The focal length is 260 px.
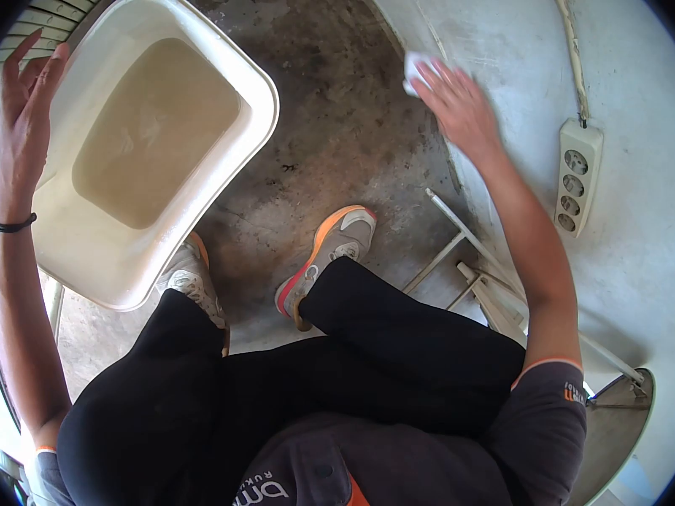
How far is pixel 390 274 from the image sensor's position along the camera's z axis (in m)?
0.72

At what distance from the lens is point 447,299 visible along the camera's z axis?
3.287ft

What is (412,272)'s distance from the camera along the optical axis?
0.76 metres

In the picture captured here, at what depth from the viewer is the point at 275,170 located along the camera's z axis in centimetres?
41.4

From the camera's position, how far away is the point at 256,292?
21.32 inches

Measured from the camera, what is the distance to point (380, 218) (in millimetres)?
579

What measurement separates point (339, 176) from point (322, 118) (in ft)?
0.38

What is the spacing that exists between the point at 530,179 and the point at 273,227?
48.4 centimetres

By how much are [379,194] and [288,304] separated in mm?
296

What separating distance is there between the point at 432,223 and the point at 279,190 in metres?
0.43

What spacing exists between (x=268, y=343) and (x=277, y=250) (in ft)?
0.96

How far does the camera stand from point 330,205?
0.50 meters

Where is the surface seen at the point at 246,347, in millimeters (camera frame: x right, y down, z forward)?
(-236, 245, 617)

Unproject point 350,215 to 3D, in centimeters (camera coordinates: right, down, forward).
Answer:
(2.3, -6.7, 46.9)

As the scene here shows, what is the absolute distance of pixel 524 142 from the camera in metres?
0.31

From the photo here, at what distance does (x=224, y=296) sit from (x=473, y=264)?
0.85 metres

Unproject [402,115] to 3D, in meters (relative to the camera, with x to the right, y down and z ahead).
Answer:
(0.126, -0.269, 0.449)

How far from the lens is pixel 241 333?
0.59m

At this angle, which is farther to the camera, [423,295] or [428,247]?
[423,295]
